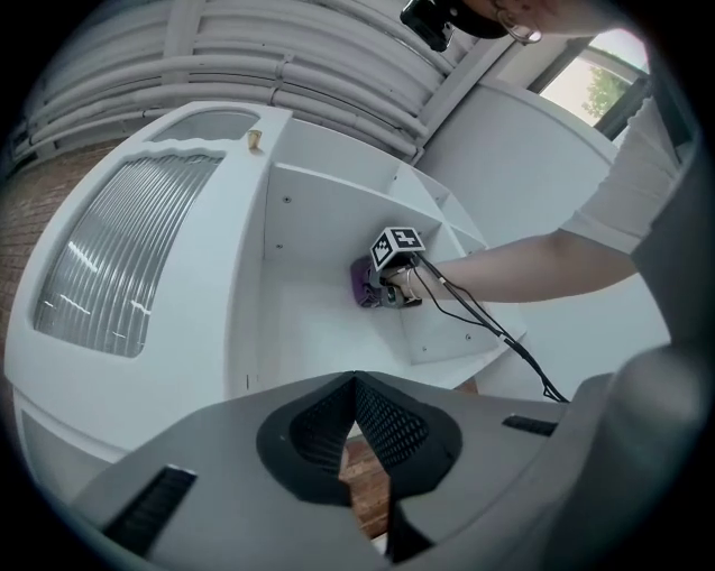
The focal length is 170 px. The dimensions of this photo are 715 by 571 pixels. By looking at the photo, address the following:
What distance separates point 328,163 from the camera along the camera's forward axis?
47.3cm

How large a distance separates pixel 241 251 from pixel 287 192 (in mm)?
188

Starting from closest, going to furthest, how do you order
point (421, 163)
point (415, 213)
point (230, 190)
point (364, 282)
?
1. point (230, 190)
2. point (415, 213)
3. point (364, 282)
4. point (421, 163)

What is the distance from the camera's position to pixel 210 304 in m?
0.088

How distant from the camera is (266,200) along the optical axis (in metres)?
0.251

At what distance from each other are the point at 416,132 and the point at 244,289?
1436 mm

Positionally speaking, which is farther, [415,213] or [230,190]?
[415,213]

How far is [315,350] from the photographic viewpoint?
0.355 m

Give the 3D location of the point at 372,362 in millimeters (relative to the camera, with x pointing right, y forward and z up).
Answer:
(36, 399, -193)

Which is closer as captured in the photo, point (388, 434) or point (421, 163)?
point (388, 434)

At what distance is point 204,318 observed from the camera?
0.083 m

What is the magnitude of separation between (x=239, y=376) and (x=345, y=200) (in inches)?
11.76

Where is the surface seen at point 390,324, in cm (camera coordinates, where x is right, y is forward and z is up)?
(9.4, 47.7, -11.4)

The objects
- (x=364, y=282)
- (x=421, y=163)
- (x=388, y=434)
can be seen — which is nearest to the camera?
(x=388, y=434)

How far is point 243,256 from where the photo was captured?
119 millimetres

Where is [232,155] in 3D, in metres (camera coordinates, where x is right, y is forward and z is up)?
(-0.160, 0.155, 0.168)

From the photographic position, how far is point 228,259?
10.5 cm

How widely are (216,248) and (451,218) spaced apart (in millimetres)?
803

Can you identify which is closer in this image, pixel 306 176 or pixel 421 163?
pixel 306 176

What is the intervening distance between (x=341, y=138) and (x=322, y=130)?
0.063 meters

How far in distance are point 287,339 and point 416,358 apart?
1.114 ft

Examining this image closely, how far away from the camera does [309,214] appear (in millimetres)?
303

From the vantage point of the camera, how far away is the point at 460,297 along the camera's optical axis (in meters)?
0.250
